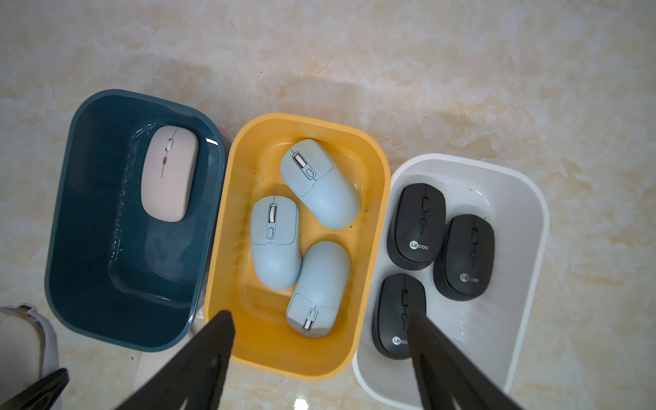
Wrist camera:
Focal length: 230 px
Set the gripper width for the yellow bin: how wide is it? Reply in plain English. The real width of the yellow bin is roughly 162 millimeters.
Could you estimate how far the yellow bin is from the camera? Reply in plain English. The scene depth at the yellow bin is 259 millimeters.
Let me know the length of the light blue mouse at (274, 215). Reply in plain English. The estimate for the length of the light blue mouse at (274, 215) is 104 millimeters.
